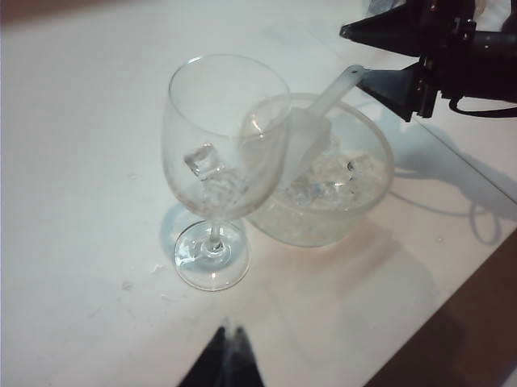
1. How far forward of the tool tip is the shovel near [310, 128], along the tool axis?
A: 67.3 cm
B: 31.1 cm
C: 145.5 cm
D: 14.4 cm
B
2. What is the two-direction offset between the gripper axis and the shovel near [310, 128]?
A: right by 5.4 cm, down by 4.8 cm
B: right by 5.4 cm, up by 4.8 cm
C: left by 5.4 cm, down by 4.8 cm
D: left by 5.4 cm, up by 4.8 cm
A
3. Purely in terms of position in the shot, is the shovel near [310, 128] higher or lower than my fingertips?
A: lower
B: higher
B
